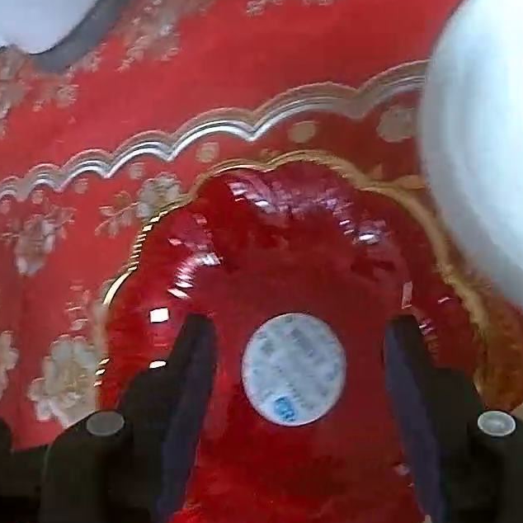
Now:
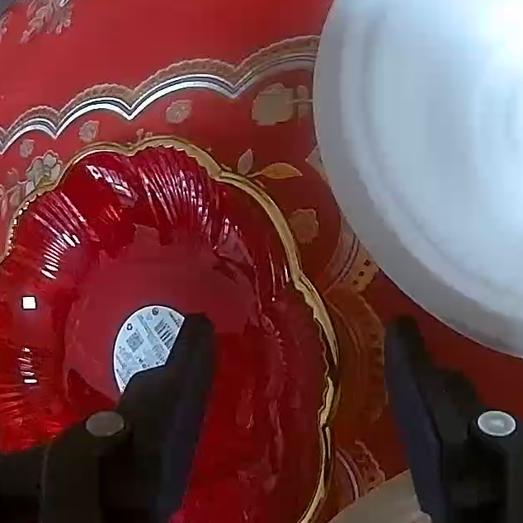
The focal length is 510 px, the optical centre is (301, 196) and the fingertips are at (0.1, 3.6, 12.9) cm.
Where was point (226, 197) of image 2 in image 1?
[373, 205]
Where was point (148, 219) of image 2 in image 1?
[285, 231]
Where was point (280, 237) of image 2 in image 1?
[432, 241]
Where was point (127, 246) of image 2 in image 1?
[263, 256]
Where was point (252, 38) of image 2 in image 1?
[369, 63]
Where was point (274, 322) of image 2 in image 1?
[429, 319]
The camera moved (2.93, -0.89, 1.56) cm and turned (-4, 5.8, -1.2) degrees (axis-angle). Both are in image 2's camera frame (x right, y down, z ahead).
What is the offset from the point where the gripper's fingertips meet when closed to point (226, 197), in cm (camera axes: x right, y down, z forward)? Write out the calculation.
Same point in image 1: (373, 205)
Lens distortion: small
With the camera's turn undone = (373, 205) rotated by (4, -5.8, 1.2) degrees = (321, 170)
Shift in x = 321 - 226 = 95 px
Pixels from centre = 321 - 301 = 20 px
Depth = (focal length × move right - pixels from centre × move ahead) / shift = (510 × 2.93 - 20 × 1.56) / 95 = (1494.3 - 31.2) / 95 = 1463.1 / 95 = 15.4 cm
Right of the camera = (x - centre x) × depth / focal length = (226 - 301) × 15.4 / 510 = -2.3 cm
Down from the camera = (y - centre y) × depth / focal length = (197 - 196) × 15.4 / 510 = 0.0 cm
Offset = (right, down, depth) - fingertips = (-2.3, 0.0, 15.4) - (0.1, 3.6, 12.9) = (-2.4, -3.6, 2.5) cm
Between the fingers? no
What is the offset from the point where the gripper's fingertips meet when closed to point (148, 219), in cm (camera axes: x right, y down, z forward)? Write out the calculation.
Same point in image 1: (285, 231)
Lens distortion: small
With the camera's turn undone = (285, 231) rotated by (4, -5.8, 1.2) degrees = (233, 195)
Shift in x = 233 - 148 = 85 px
Pixels from centre = 233 - 301 = -68 px
Depth = (focal length × move right - pixels from centre × move ahead) / shift = (510 × 2.93 - (-68) × 1.56) / 85 = (1494.3 - (-106.08)) / 85 = 1600.38 / 85 = 18.8 cm
Right of the camera ≈ -5.8 cm
Down from the camera ≈ 0.9 cm
Offset = (right, down, depth) - fingertips = (-5.8, 0.9, 18.8) - (0.1, 3.6, 12.9) = (-5.9, -2.7, 5.9) cm
Between the fingers? no
